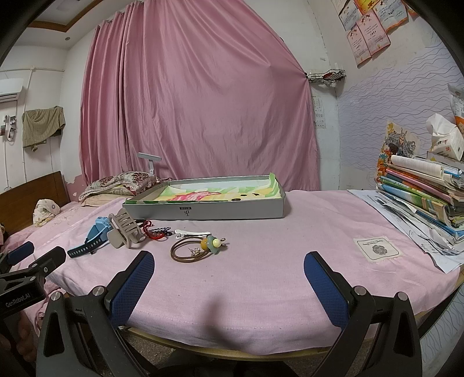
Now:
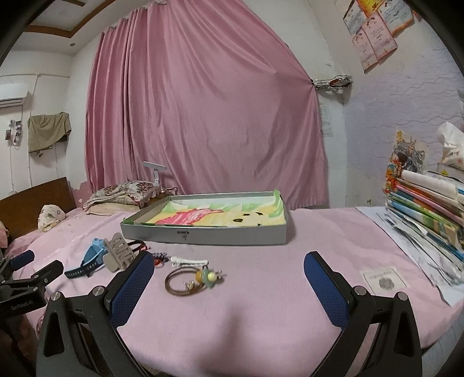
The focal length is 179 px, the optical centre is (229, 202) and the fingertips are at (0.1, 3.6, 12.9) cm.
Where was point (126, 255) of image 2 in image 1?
[132, 229]
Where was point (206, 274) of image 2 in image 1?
[211, 240]
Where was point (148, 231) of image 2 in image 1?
[151, 210]
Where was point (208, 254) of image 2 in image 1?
[210, 227]
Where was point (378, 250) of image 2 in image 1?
[369, 223]
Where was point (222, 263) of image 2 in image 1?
[224, 234]
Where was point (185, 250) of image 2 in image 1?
[187, 225]
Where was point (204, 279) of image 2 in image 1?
[209, 245]
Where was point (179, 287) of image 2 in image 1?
[185, 255]
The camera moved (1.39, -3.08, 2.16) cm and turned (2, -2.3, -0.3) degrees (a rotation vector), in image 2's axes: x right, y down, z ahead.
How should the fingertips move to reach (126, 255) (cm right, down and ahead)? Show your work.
Match in image 1: (132, 229)
Lens distortion: too large to triangulate
Depth by eye ≈ 22.8 cm
Right of the camera ≈ -15.4 cm
Down from the camera ≈ 8.1 cm
Offset = (right, down, depth) - fingertips = (-15.4, 8.1, 22.8) - (0.1, 3.6, 12.9) = (-15.5, 4.5, 9.9) cm
Is that point where the fingertips would close? no
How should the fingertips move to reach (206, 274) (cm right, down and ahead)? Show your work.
Match in image 1: (211, 240)
Lens distortion: too large to triangulate
Depth by eye ≈ 20.4 cm
Right of the camera ≈ -2.8 cm
Down from the camera ≈ 8.8 cm
Offset = (right, down, depth) - fingertips = (-2.8, 8.8, 20.4) - (0.1, 3.6, 12.9) = (-2.9, 5.2, 7.5) cm
Is that point where the fingertips would close? no
